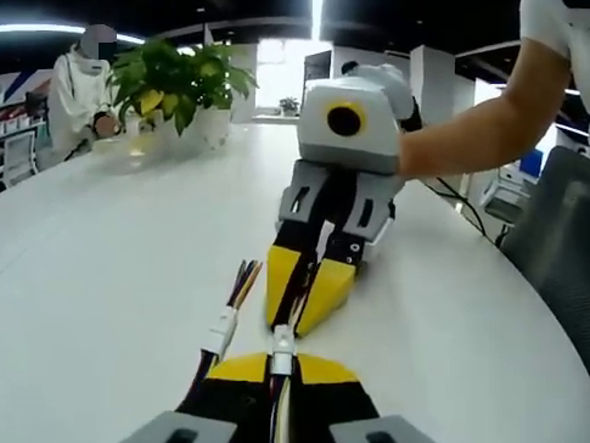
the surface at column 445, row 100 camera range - 3.953 metres
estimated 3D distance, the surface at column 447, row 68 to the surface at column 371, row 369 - 5.555 metres
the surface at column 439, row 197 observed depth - 0.412 metres
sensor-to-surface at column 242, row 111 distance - 5.034 metres
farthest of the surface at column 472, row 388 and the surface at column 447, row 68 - the surface at column 447, row 68
